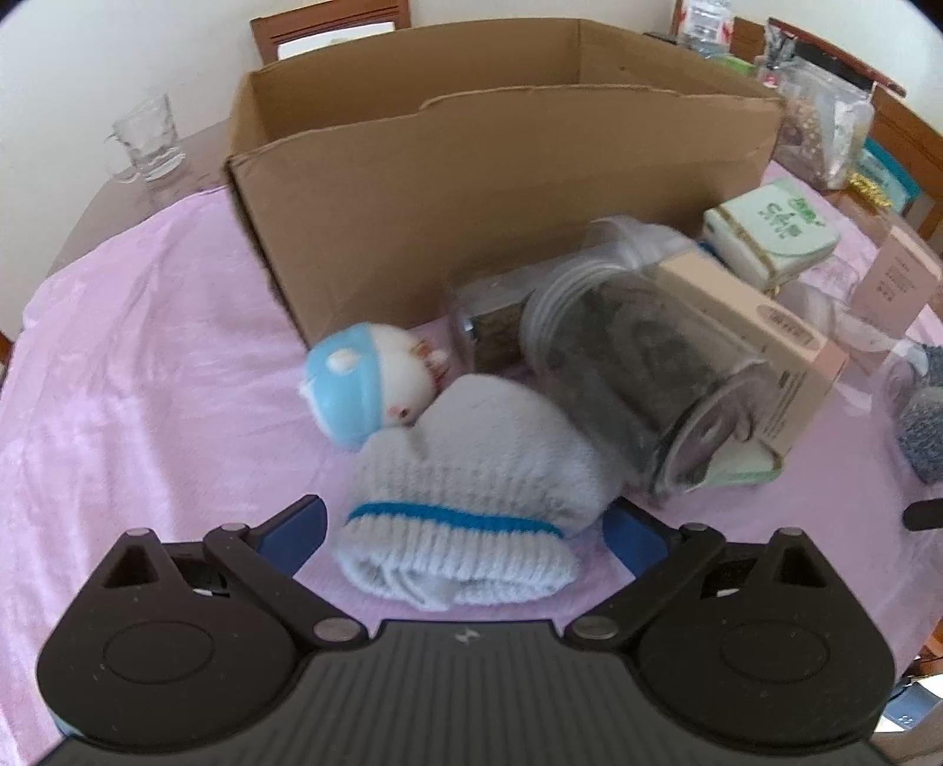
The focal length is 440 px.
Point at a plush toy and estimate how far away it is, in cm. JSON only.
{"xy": [378, 383], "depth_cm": 14.3}
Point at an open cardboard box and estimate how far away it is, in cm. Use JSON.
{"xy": [472, 148], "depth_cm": 13.6}
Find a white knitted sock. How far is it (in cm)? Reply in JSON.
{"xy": [472, 489], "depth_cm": 11.5}
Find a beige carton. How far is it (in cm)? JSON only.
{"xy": [749, 348], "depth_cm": 10.6}
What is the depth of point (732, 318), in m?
0.13
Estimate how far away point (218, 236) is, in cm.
27.0
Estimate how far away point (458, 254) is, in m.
0.17
